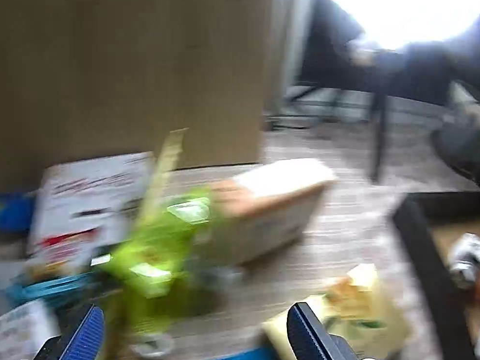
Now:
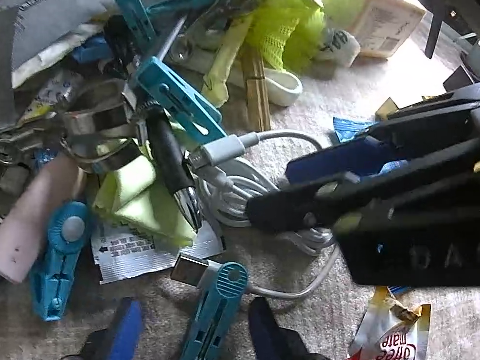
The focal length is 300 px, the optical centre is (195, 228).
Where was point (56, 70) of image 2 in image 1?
hidden
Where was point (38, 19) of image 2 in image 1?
out of view
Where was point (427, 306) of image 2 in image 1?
out of view
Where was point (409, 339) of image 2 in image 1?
out of view
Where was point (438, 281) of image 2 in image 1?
on the gripper
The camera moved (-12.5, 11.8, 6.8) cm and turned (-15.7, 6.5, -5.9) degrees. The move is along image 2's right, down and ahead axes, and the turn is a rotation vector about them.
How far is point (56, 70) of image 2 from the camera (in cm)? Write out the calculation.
In image 1: hidden, so can't triangulate
Depth ≈ 14.7 cm
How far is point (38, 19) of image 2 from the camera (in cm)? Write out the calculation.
In image 1: out of view, so can't triangulate
Depth ≈ 12.1 cm
